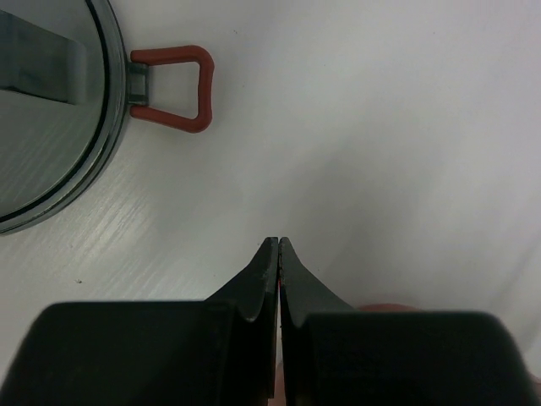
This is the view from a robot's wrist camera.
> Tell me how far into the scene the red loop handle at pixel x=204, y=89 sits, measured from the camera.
The camera is separated from the red loop handle at pixel x=204, y=89 by 15.2 cm.
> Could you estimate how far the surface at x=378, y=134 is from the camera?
The distance between the camera and the surface at x=378, y=134 comes out to 19.5 cm.
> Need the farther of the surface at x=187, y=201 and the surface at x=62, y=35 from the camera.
Between the surface at x=62, y=35 and the surface at x=187, y=201, the one that lies farther from the camera is the surface at x=187, y=201.
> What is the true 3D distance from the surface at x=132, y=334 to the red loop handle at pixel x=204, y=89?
The real-world distance between the surface at x=132, y=334 and the red loop handle at pixel x=204, y=89 is approximately 13.8 cm.
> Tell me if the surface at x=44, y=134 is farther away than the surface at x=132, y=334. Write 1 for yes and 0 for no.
1
